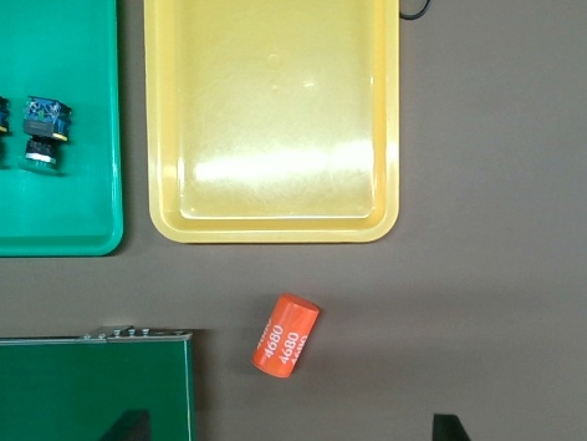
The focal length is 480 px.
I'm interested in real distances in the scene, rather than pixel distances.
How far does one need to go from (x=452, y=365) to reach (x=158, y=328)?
33.6 centimetres

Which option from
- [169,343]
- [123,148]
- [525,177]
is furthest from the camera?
[123,148]

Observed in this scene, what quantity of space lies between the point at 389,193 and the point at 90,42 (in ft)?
1.207

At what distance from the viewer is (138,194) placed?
0.552 metres

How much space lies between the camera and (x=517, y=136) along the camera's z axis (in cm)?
51.9

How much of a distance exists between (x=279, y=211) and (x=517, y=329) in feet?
0.984

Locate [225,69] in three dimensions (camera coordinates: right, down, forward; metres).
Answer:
(-0.073, -0.165, 0.543)

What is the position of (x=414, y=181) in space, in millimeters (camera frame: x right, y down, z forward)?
(134, -43, 528)

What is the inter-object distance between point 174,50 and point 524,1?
384 millimetres

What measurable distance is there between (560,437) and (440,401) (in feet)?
0.475

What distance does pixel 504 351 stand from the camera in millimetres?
520

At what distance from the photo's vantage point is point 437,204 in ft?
1.725

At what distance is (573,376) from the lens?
0.513m

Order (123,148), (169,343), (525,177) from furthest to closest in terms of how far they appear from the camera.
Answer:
1. (123,148)
2. (525,177)
3. (169,343)

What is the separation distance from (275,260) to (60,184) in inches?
10.06

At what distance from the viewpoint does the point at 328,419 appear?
536 mm

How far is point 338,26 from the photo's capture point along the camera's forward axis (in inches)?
20.96

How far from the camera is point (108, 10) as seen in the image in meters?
0.535

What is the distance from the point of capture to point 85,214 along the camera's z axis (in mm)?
556

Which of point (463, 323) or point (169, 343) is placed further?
point (463, 323)

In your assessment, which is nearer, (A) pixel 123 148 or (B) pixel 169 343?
(B) pixel 169 343

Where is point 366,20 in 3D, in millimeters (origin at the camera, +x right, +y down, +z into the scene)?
(80, -216, 529)

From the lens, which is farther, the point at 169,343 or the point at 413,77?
the point at 413,77
